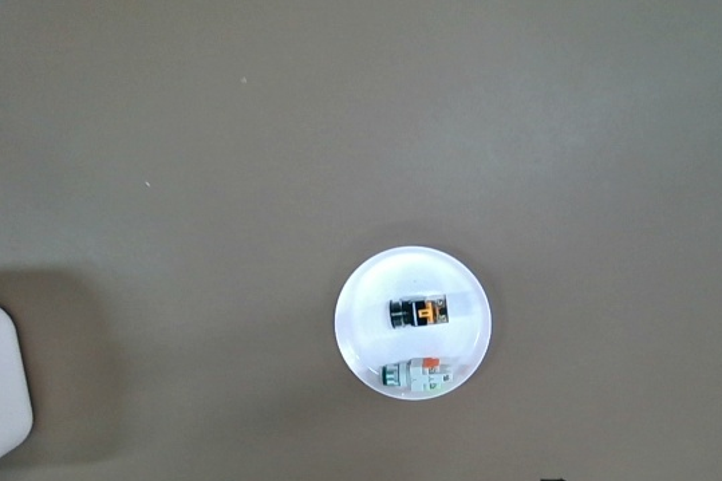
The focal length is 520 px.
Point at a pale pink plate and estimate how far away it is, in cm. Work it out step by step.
Position in the image: (358, 330)
Edges: (334, 323), (492, 323)
Size in pixels = 492 - 334 = 158 px
Real size ≈ 18.8 cm
Distance = focal length * real size / size in pixels = 520 * 18.8 / 158 = 61.9 cm
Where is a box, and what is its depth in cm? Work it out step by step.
Position in the image: (3, 381)
Edges: (11, 320), (11, 449)
Size in pixels = 449 - 320 = 129 px
Real size ≈ 15.6 cm
Distance = focal length * real size / size in pixels = 520 * 15.6 / 129 = 62.9 cm
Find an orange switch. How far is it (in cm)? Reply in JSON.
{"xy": [421, 311], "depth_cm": 59.1}
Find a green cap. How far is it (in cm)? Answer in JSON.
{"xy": [418, 374], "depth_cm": 60.3}
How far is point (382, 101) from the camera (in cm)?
58.9
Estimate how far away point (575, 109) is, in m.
0.58
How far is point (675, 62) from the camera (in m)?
0.57
